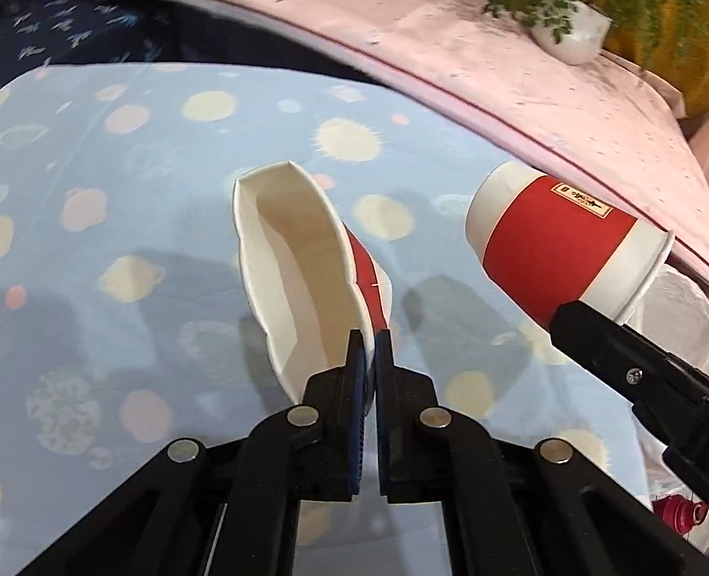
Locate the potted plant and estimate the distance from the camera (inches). [570, 25], 20.3 inches
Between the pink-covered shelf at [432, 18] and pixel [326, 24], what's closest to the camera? Pixel [326, 24]
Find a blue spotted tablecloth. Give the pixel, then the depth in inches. [52, 221], 8.8 inches
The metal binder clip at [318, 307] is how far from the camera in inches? No metal binder clip in view
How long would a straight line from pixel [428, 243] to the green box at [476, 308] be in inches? Not found
